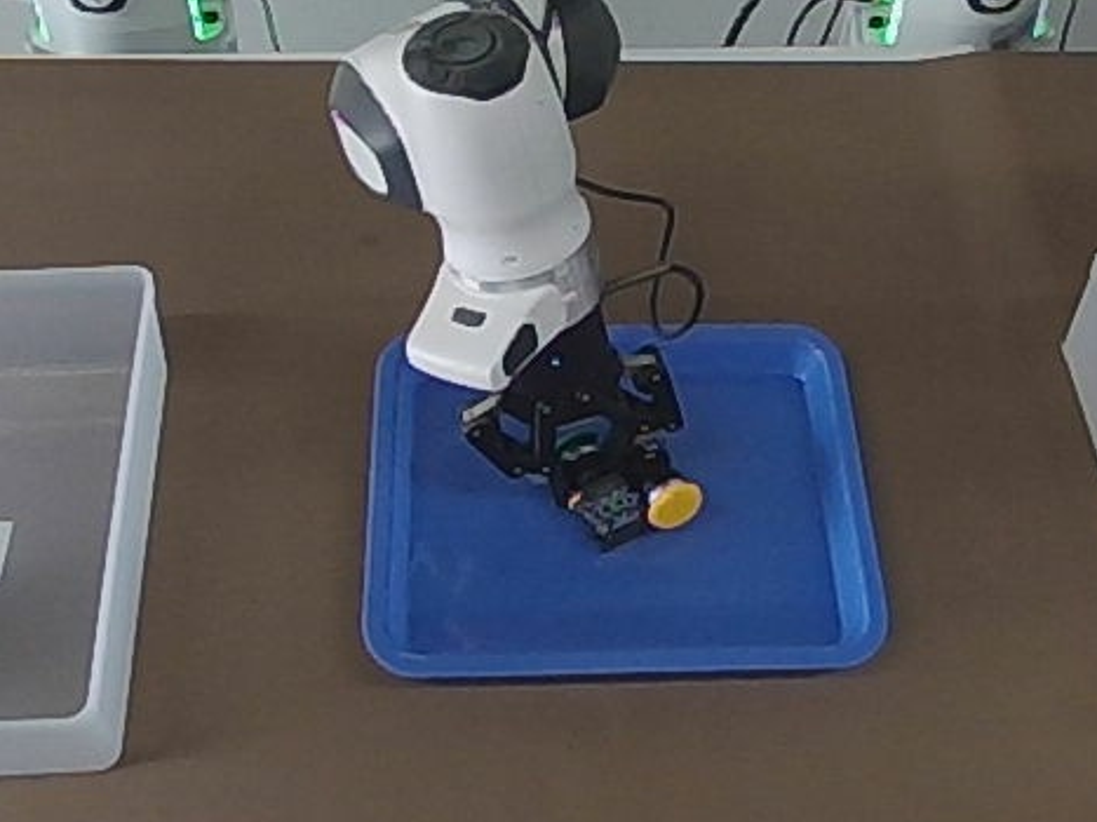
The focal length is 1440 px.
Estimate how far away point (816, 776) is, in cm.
88.3
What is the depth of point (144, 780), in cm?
87.5
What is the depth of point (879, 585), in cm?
94.2
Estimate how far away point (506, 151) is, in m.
0.757
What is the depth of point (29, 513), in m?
0.974
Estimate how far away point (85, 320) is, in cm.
103.6
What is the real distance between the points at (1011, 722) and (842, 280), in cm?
35.7
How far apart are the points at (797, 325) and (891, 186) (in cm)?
18.6
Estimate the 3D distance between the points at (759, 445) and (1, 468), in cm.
52.7
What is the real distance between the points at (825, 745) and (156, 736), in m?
0.414
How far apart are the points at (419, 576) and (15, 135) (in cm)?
53.0
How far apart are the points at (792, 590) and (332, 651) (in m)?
0.303
